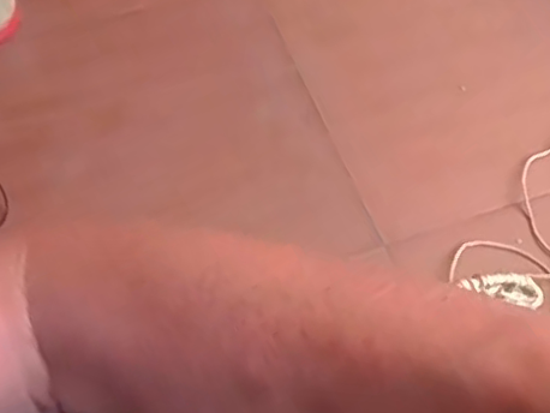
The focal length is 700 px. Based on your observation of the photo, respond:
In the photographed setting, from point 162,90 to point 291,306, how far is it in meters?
0.99

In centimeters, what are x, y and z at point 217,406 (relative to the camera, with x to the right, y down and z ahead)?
(-2.1, 7.4, 26.8)

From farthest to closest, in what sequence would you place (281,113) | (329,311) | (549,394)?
1. (281,113)
2. (329,311)
3. (549,394)

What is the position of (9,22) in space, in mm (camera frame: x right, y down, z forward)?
(-439, -308, 1167)

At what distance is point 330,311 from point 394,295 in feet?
0.08

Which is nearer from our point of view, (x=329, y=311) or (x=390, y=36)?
(x=329, y=311)

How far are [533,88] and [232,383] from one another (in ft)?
3.46

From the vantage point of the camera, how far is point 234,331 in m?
0.26

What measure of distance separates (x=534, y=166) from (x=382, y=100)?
0.27 metres

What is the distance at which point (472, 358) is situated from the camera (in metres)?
0.23

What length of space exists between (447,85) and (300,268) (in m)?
0.99

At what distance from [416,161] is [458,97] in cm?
14.4

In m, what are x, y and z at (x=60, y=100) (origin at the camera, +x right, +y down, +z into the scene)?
(-0.353, -0.179, 1.171)

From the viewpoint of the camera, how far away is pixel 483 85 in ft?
3.87

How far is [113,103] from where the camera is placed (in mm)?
1180

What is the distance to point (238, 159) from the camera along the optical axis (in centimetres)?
116.3

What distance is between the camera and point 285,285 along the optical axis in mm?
257

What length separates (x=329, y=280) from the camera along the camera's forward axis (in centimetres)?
25.8

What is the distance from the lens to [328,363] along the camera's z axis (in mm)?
244

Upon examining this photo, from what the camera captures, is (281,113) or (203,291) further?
(281,113)

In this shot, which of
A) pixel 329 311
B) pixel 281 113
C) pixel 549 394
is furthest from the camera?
pixel 281 113

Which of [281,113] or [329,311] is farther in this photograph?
[281,113]

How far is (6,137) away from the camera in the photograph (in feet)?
3.55
